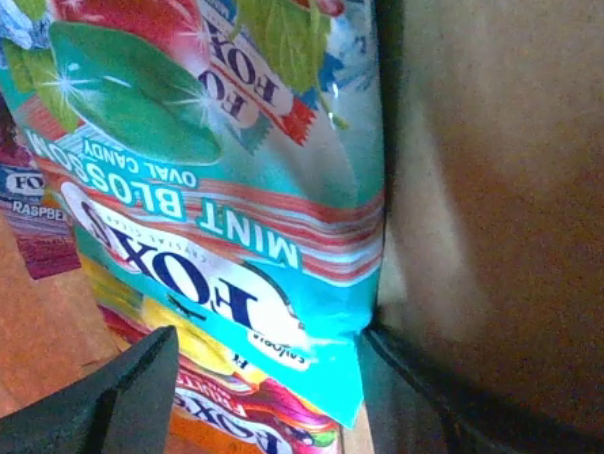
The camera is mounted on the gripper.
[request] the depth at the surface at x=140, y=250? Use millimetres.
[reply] 168 millimetres
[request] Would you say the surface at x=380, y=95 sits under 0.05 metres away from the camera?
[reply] nope
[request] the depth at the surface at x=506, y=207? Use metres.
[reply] 0.08 metres
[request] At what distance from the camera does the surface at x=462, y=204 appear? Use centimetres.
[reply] 9 centimetres
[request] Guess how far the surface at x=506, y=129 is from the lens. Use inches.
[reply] 3 inches
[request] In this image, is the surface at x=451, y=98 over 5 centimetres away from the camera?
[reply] yep
